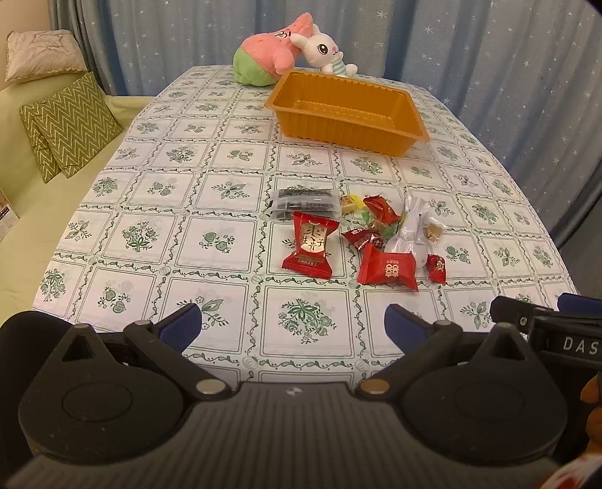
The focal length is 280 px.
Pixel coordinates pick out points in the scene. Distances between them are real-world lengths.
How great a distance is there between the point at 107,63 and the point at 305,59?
108.1cm

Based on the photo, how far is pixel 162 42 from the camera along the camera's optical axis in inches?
34.89

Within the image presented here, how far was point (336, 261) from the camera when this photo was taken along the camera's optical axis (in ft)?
0.998

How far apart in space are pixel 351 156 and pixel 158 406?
0.446 m

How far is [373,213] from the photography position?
352 millimetres

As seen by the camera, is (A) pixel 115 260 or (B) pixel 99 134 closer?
(A) pixel 115 260

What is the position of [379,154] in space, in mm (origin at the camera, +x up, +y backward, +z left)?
(146, -456, -149)

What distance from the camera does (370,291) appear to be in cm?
28.2

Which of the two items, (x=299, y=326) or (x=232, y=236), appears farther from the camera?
(x=232, y=236)

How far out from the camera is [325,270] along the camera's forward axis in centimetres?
28.6

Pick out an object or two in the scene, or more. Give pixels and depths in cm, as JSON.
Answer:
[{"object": "empty orange tray", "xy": [348, 126], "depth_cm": 41.3}, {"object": "dark packet", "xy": [304, 203], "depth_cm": 32.5}, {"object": "white rabbit", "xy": [327, 51], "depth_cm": 57.0}, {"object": "small red candy", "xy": [437, 268], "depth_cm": 28.6}, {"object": "red pillow packet", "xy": [389, 268], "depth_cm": 27.6}, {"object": "tall red packet", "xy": [310, 245], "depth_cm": 28.0}]

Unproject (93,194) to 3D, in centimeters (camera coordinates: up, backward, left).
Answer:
(6.5, -34.0, 29.9)

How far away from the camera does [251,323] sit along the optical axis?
251mm

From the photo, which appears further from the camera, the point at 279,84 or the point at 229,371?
the point at 279,84

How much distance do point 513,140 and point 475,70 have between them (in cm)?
30.0

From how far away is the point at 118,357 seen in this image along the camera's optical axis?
77mm

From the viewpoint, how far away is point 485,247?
334mm

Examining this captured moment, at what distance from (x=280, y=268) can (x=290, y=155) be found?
0.696ft
